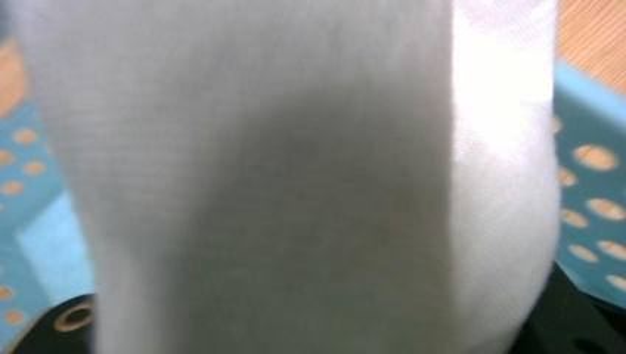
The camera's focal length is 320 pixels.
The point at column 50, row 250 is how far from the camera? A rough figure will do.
~182 millimeters

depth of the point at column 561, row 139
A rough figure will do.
~87 millimeters

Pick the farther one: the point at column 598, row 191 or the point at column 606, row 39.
the point at column 606, row 39

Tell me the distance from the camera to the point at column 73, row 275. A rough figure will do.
~180 millimeters

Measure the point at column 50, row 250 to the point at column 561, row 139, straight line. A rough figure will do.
~244 millimeters

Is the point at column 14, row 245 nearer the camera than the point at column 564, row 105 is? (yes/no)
no

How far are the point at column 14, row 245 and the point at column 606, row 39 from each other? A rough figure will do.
~334 millimeters

